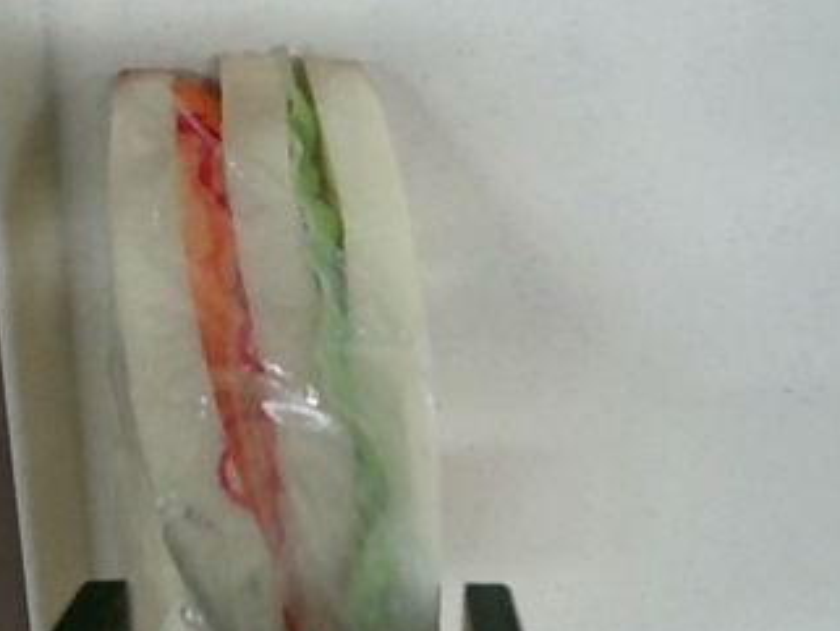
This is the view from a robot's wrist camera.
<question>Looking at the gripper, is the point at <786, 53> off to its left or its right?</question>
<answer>right</answer>
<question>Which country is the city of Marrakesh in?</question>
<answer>Marrakesh is in Morocco.</answer>
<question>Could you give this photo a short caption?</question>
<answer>A plastic-wrapped sandwich with orange and green fillings rests on a pale surface.</answer>
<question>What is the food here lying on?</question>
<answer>The wrapped sandwich is lying on a plain whitish surface.</answer>
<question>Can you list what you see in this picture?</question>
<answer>There is a sandwich in clear wrap, a pale surface with a raised edge at the left, and two dark gripper tips at the bottom.</answer>
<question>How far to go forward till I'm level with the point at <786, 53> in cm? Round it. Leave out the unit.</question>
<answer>5</answer>
